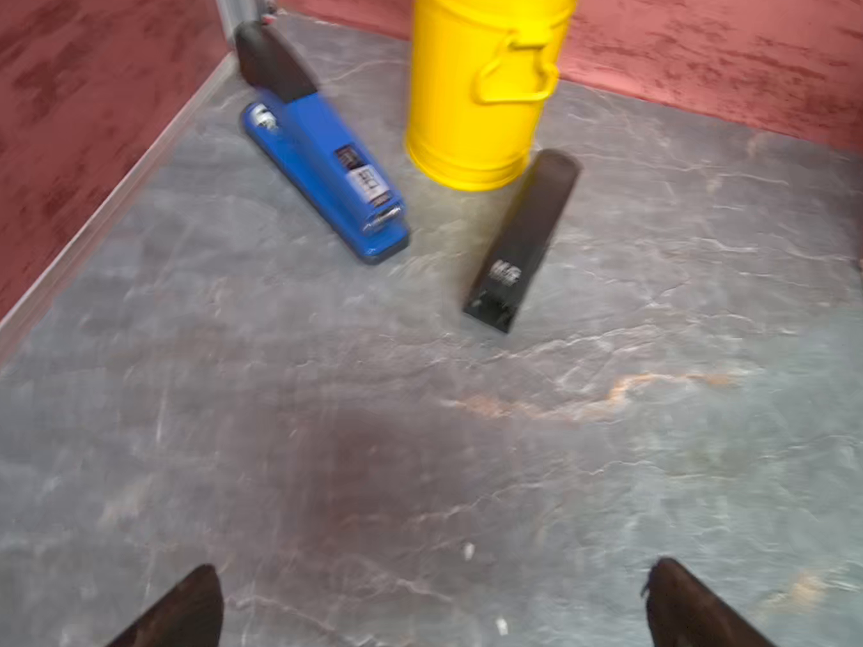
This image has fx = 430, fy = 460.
How long is the blue stapler (centimeters)? -> approximately 14.6 cm
